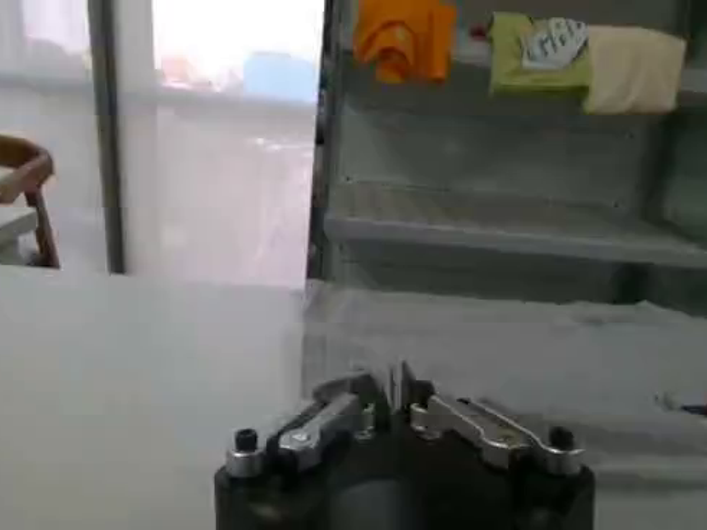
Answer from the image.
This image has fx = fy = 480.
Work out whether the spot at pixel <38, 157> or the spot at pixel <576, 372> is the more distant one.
the spot at pixel <38, 157>
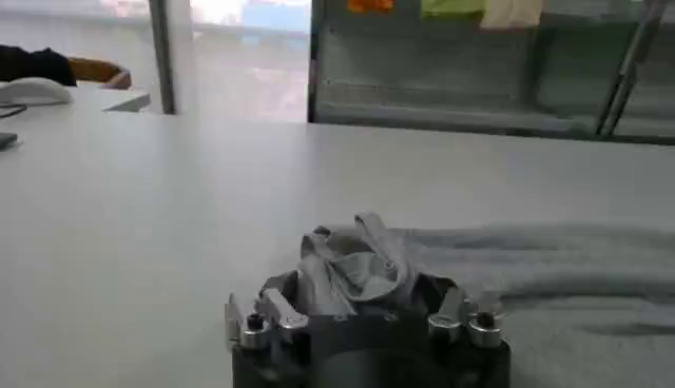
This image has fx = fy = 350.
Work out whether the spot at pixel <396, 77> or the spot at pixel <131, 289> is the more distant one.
the spot at pixel <396, 77>
